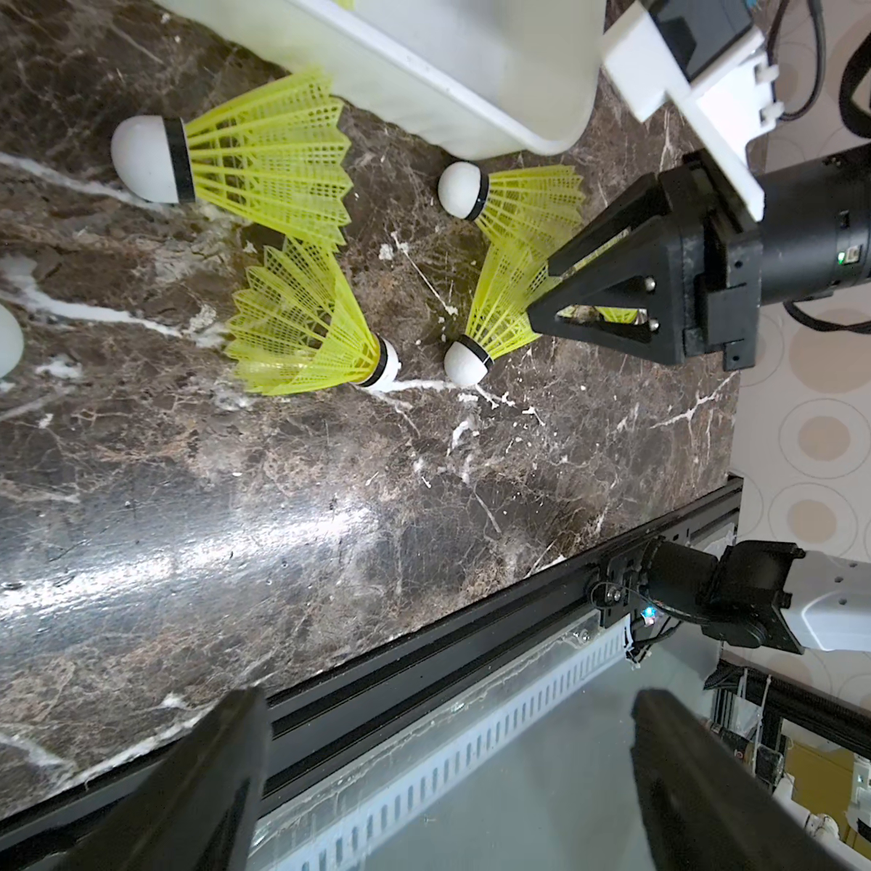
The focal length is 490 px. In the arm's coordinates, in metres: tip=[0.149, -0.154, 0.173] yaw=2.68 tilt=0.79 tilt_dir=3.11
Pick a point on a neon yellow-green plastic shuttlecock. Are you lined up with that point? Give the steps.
Neon yellow-green plastic shuttlecock: at (520, 204)
Going straight down, the gripper lands at: (191, 508)
Error right in the image ≈ 0.173 m
Error up in the image ≈ 0.141 m
Image right, in the arm's axes = (cos(yaw), sin(yaw)) = (cos(2.68), sin(2.68)) = (-0.895, 0.445)
Image up, in the arm's axes = (-sin(yaw), cos(yaw)) = (-0.445, -0.895)
Move = error right * image right + error up * image up = 0.173 * (-0.895, 0.445) + 0.141 * (-0.445, -0.895) = (-0.218, -0.049) m
New position = tip + move = (0.149, -0.154) + (-0.218, -0.049) = (-0.069, -0.203) m
Distance to move = sqrt((-0.218)^2 + (-0.049)^2) = 0.223 m
Lined up (within 0.02 m)? 0.223 >= 0.02, so no
